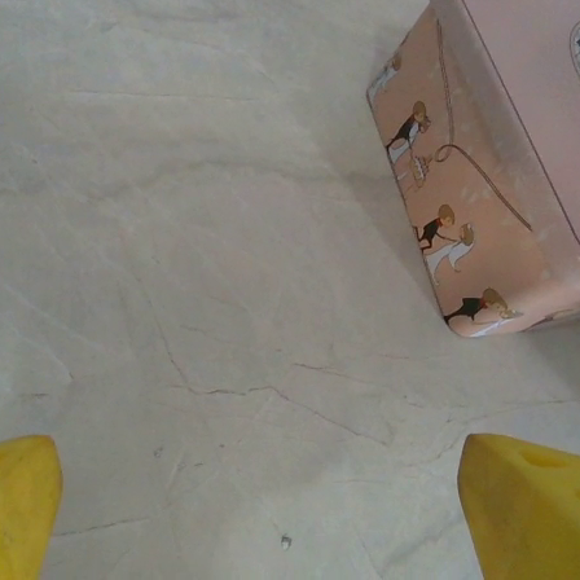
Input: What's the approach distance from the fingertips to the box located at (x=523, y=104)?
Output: Something like 170 mm.
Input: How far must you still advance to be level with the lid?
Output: The lid: 202 mm.
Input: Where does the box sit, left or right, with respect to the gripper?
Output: Right.
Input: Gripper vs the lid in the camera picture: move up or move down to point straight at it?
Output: Up.
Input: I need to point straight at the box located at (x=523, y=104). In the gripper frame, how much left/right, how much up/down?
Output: Move 121 mm to the right and 40 mm up.
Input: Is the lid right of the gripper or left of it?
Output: Right.
